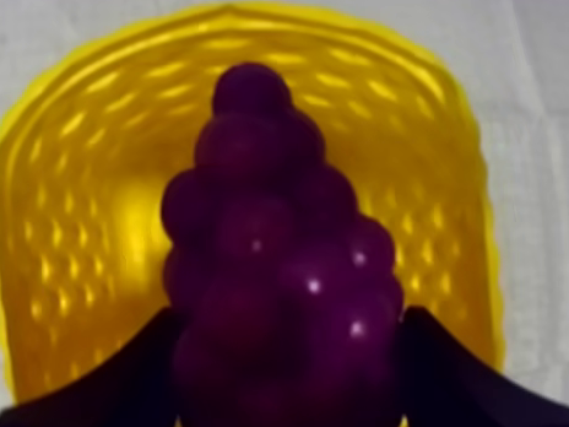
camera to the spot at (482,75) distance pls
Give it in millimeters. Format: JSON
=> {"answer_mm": 270}
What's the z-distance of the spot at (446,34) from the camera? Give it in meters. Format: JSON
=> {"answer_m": 0.272}
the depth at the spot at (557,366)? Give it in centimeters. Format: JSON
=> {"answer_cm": 25.1}
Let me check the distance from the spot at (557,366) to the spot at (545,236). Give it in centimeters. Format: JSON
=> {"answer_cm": 8.3}
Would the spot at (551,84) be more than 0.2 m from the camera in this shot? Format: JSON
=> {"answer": true}
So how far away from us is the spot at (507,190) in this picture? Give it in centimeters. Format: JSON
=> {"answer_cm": 26.2}
